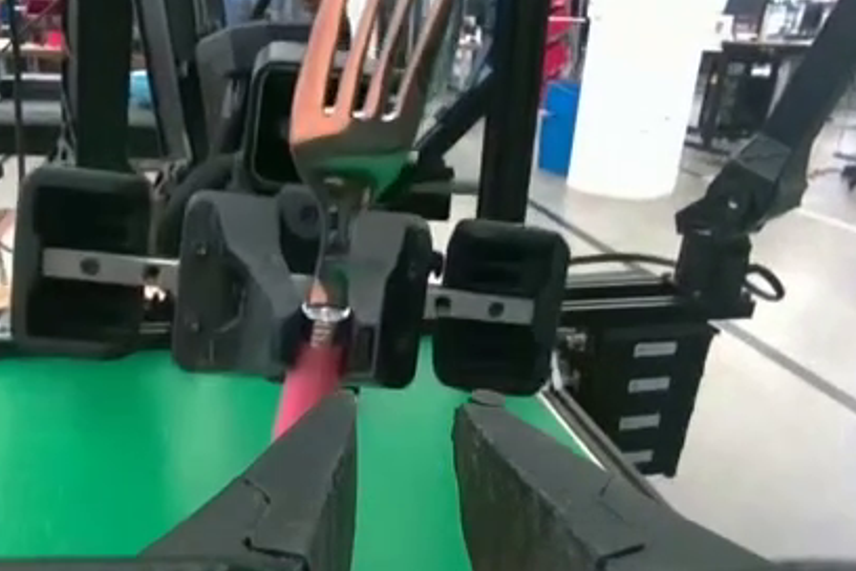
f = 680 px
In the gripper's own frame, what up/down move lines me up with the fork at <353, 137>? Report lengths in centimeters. up 3.5
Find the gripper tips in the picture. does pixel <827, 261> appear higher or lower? higher
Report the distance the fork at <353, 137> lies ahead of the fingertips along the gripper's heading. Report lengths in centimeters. 8.2
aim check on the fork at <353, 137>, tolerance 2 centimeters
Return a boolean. false
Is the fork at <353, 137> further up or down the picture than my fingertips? up
